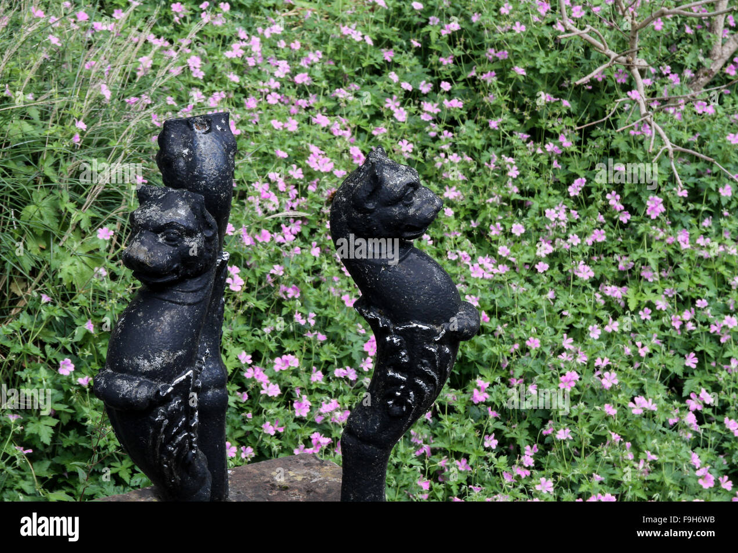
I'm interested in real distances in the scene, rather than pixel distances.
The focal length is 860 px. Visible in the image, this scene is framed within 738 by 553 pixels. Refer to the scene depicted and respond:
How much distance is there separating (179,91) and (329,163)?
110 centimetres

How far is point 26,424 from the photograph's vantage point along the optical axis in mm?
3406

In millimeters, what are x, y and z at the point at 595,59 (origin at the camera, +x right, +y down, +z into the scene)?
(1562, -1492, 5909)

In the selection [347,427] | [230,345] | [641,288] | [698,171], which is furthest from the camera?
[698,171]

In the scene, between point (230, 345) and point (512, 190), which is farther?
point (512, 190)

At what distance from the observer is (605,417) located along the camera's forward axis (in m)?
4.00

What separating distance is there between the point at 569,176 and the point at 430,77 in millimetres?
1160

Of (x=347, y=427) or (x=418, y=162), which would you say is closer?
(x=347, y=427)

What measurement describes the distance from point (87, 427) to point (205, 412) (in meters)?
1.23

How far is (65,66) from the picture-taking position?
4.68 metres

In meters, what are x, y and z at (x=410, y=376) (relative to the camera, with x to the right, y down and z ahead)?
(0.11, 0.26, 2.26)

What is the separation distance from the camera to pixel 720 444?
14.1 feet

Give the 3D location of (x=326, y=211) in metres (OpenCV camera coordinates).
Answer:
(-0.23, -0.35, 4.59)

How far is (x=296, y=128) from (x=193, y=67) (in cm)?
73

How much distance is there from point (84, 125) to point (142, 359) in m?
2.46

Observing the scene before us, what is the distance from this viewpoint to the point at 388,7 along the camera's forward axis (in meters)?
6.16

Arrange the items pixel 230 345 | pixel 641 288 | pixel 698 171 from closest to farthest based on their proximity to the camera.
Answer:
1. pixel 230 345
2. pixel 641 288
3. pixel 698 171

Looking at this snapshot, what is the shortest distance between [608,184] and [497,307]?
59.4 inches

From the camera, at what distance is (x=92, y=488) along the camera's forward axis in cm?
340

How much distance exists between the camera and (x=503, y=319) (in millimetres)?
4333

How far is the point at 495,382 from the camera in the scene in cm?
415

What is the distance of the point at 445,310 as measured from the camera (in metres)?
2.23

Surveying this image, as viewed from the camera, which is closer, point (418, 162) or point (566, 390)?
point (566, 390)
